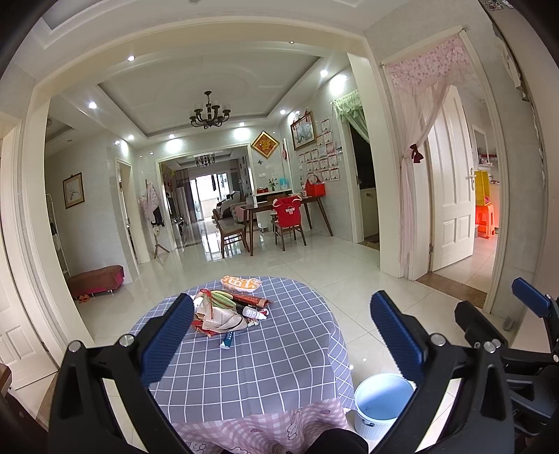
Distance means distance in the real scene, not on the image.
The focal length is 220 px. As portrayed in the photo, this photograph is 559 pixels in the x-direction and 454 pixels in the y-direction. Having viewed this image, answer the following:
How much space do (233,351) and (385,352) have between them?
1066 millimetres

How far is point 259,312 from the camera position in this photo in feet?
1.590

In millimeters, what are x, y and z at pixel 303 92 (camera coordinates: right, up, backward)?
(367, 2368, -3027)

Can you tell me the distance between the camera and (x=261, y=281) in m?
0.669

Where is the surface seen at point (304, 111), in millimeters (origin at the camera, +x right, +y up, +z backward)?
(417, 2249, -3502)

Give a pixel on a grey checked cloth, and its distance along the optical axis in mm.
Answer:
(244, 370), 336 mm

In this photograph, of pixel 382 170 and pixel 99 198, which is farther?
pixel 99 198

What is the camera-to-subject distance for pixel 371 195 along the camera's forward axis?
3.085 meters

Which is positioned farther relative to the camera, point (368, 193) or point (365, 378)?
point (368, 193)

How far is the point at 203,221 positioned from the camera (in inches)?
203.19

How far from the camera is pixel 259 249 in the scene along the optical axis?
141.48 inches

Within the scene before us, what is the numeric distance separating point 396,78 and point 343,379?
2.044 metres

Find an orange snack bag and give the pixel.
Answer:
(240, 283)

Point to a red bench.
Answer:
(95, 277)

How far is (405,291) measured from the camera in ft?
5.242

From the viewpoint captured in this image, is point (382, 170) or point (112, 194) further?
point (112, 194)

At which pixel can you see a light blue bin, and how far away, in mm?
(382, 402), 646 mm

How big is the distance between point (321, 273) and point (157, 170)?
411.3 centimetres

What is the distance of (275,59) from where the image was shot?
81.59 inches

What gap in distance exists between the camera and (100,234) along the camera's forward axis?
244.6 centimetres

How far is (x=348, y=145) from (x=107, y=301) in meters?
4.066

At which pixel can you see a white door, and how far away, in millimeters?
(451, 196), 1629 millimeters
